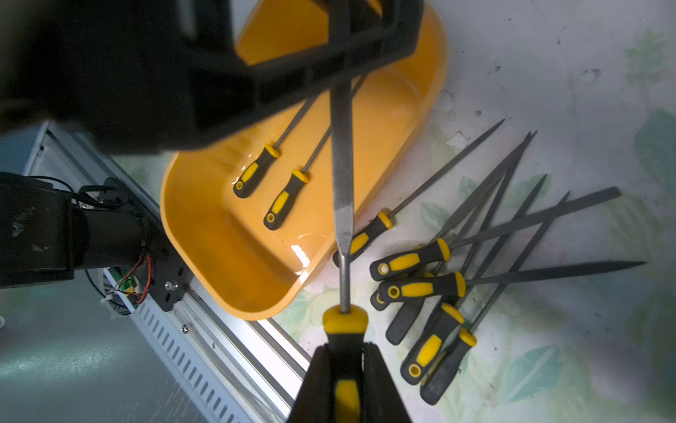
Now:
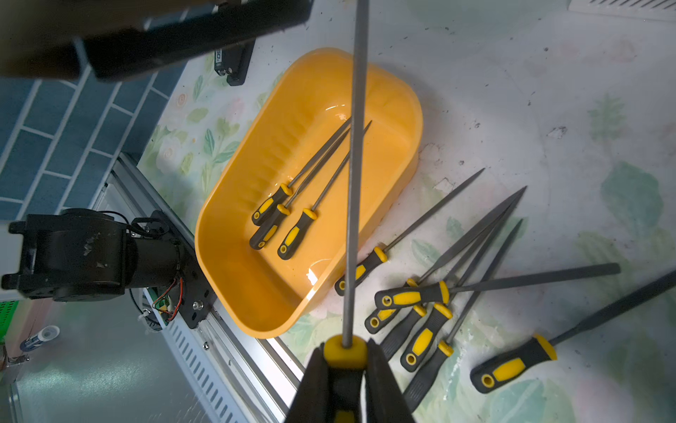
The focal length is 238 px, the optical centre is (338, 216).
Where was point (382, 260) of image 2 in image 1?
[387, 227]
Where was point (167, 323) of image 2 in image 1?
[136, 306]
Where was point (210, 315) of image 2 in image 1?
[187, 295]
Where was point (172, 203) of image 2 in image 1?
[130, 169]
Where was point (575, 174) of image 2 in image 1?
[606, 124]
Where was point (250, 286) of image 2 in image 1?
[233, 261]
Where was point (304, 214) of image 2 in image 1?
[294, 176]
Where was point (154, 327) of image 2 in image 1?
[121, 311]
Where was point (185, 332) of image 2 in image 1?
[158, 315]
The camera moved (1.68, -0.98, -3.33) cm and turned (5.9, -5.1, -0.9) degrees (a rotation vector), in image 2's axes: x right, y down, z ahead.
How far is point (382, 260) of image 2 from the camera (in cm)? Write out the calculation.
In image 1: (387, 227)
Lens distortion: small
Corrected for the turn = (387, 227) rotated by (-5.9, 5.1, 0.9) degrees = (410, 253)
Shift in x = 410 - 382 = 28 px
Pixels from centre = 410 - 338 = 72 px
Depth = (focal length * move right - pixels from centre * move ahead) / shift = (238 * 1.68 - 72 * (-3.33)) / 28 = (399.84 - (-239.76)) / 28 = 639.6 / 28 = 22.8 cm
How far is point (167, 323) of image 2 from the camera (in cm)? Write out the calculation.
In image 1: (136, 306)
Lens distortion: small, but non-square pixels can throw off triangulation
Depth ~ 35.0 cm
